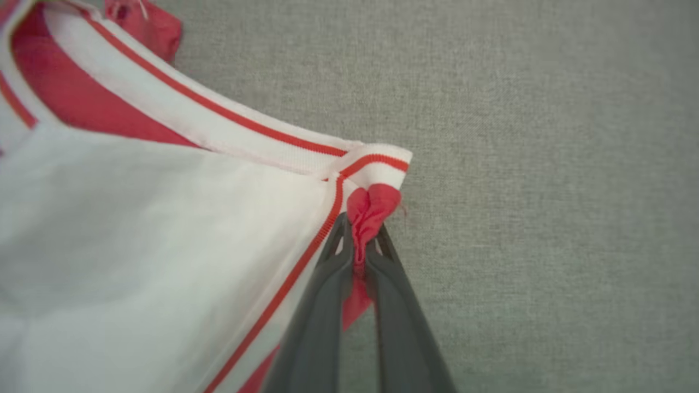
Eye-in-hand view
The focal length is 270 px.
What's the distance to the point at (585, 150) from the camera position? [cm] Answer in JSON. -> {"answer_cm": 13.0}
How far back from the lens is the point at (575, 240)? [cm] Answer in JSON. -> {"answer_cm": 12.1}
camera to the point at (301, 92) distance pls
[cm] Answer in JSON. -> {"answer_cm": 12.5}
